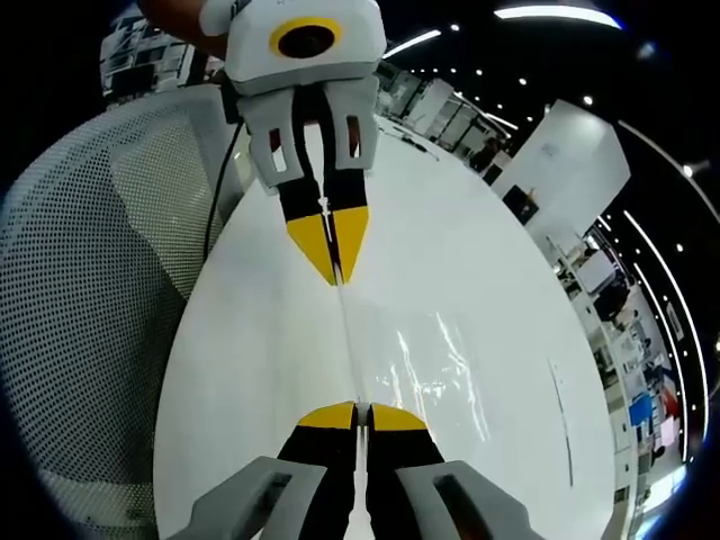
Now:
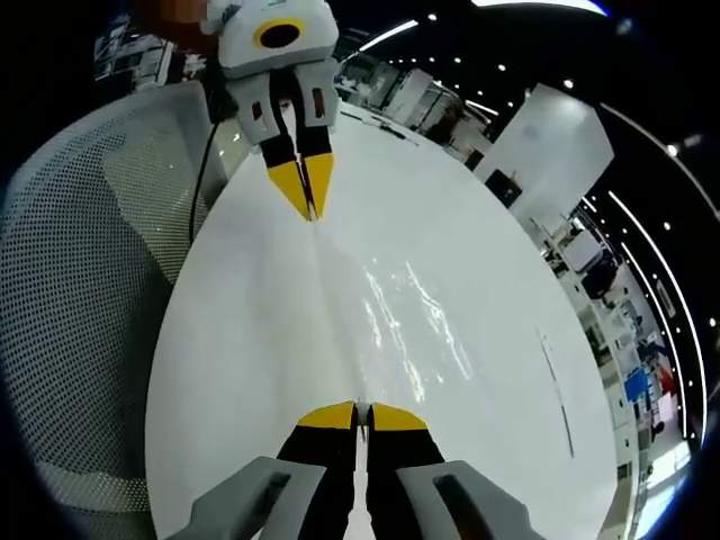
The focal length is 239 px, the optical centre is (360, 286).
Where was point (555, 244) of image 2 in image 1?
[569, 264]
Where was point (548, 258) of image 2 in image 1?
[561, 276]
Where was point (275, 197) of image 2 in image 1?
hidden
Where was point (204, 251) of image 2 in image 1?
[217, 273]
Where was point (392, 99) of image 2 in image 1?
[412, 109]
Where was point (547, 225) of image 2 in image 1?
[562, 244]
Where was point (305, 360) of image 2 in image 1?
[319, 396]
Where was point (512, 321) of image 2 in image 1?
[524, 350]
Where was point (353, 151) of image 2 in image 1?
[375, 165]
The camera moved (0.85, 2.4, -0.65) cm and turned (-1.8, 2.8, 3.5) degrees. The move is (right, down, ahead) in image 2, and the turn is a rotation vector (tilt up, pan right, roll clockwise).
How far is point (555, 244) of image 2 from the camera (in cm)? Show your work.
In image 1: (569, 264)
Lens distortion: too large to triangulate
Depth by eye: about 158.0 cm
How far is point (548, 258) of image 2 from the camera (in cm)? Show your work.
In image 1: (561, 276)
Lens distortion: too large to triangulate
Depth by eye: about 253.0 cm
